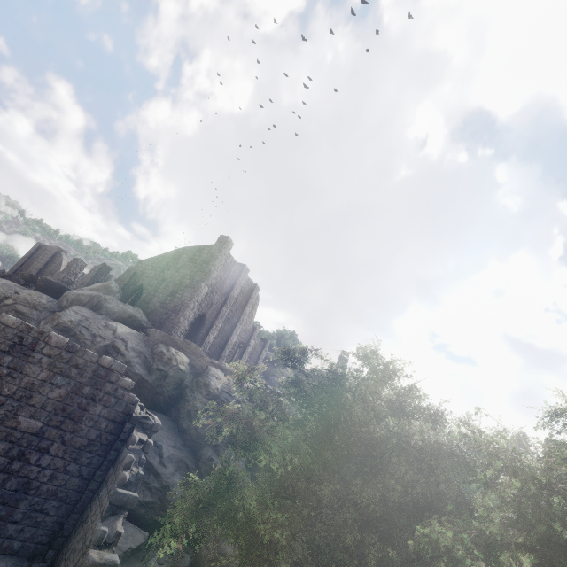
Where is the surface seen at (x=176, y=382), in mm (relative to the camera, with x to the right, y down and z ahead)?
(-7514, 6952, 19953)

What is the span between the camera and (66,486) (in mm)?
10703

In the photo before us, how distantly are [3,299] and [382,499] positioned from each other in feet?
85.2

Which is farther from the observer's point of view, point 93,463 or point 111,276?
point 111,276

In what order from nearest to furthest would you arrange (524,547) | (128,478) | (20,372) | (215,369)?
1. (524,547)
2. (128,478)
3. (20,372)
4. (215,369)

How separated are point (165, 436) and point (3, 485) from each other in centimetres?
822

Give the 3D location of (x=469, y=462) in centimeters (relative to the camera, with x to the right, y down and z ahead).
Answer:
(389, 374, 591)

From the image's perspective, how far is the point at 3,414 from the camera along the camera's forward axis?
33.0 feet

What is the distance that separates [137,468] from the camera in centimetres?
1035

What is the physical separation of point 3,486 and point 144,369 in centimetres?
976

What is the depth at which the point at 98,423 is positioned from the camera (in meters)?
11.6

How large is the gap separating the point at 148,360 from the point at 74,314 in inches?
233

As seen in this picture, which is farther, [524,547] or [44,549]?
[44,549]

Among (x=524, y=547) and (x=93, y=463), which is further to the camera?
(x=93, y=463)

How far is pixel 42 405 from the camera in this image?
1070 centimetres

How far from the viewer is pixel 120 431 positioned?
12.0 metres

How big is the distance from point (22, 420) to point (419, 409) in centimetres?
1474

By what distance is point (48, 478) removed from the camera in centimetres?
1045

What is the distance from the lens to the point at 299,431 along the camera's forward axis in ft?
27.7

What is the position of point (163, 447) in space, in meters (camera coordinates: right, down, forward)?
(-6.90, 9.45, 16.30)

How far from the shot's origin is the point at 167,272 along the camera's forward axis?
3102cm

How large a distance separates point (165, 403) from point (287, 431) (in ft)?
52.1

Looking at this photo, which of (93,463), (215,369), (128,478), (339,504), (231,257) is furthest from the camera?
(231,257)
